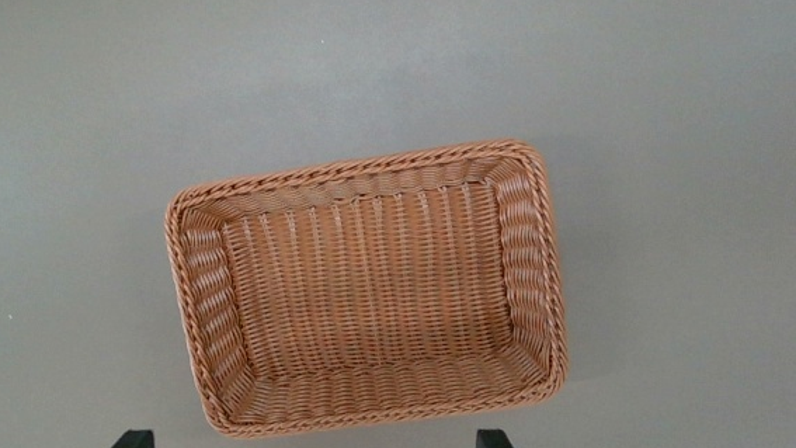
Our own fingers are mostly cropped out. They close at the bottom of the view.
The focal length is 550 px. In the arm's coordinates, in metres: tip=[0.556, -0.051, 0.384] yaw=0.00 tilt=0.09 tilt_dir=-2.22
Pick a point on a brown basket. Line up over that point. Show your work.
Brown basket: at (376, 290)
Where the gripper would land: (362, 236)
Gap right in the image ≈ 0.013 m
Gap up in the image ≈ -0.055 m
Image right, in the arm's axes = (cos(yaw), sin(yaw)) = (cos(0.00), sin(0.00)) = (1.000, 0.000)
Image up, in the arm's axes = (-sin(yaw), cos(yaw)) = (0.000, 1.000)
Move = gap right × image right + gap up × image up = 0.013 × (1.000, 0.000) + (-0.055) × (0.000, 1.000) = (0.013, -0.055) m
New position = tip + move = (0.556, -0.051) + (0.013, -0.055) = (0.569, -0.106) m
Distance to move = √(0.013² + (-0.055)²) = 0.057 m
Already lined up (within 0.02 m)? 0.057 ≥ 0.02, so no
